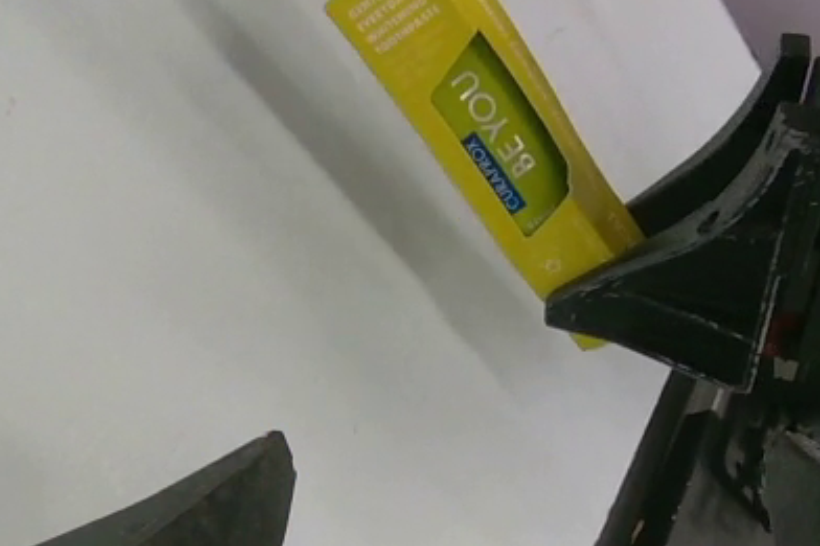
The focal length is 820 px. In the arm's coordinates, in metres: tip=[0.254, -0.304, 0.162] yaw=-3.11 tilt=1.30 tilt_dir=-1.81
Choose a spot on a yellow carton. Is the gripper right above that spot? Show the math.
Yellow carton: at (417, 11)
Going straight down, the gripper lands at: (183, 526)
Gap right in the picture ≈ 0.021 m
Gap up in the picture ≈ 0.155 m
Picture right, in the arm's axes = (cos(yaw), sin(yaw)) = (cos(-3.11), sin(-3.11)) = (-1.000, -0.032)
Picture up, in the arm's axes = (-sin(yaw), cos(yaw)) = (0.032, -1.000)
Move = gap right · picture right + gap up · picture up = 0.021 · (-1.000, -0.032) + 0.155 · (0.032, -1.000) = (-0.016, -0.156) m
Goal = tip + move = (0.254, -0.304) + (-0.016, -0.156) = (0.238, -0.460) m
Distance to move = √((-0.016)² + (-0.156)²) = 0.157 m
Lined up (within 0.02 m)? 0.157 ≥ 0.02, so no
